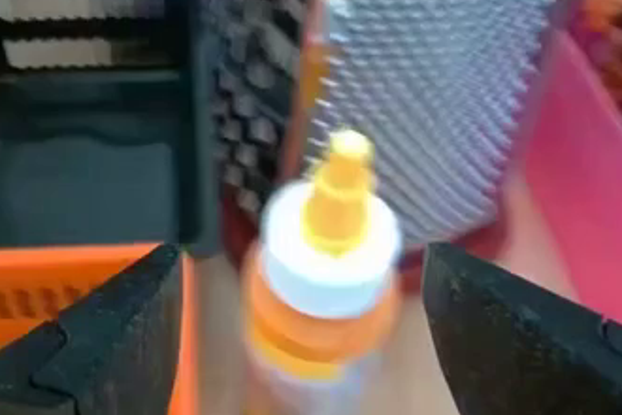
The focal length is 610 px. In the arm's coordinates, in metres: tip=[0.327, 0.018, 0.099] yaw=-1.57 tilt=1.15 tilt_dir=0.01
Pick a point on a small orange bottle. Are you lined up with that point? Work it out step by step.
Small orange bottle: at (323, 293)
Where the gripper would land if it went straight down: (289, 379)
Offset right in the picture ≈ 0.006 m
Offset up in the picture ≈ 0.006 m
Picture right, in the arm's axes = (cos(yaw), sin(yaw)) = (cos(-1.57), sin(-1.57)) = (0.001, -1.000)
Picture up, in the arm's axes = (-sin(yaw), cos(yaw)) = (1.000, 0.001)
Move = offset right × picture right + offset up × picture up = 0.006 × (0.001, -1.000) + 0.006 × (1.000, 0.001) = (0.006, -0.006) m
Goal = tip + move = (0.327, 0.018) + (0.006, -0.006) = (0.333, 0.012) m
Length of the move = √(0.006² + (-0.006)²) = 0.008 m
Lined up (within 0.02 m)? 0.008 < 0.02, so yes
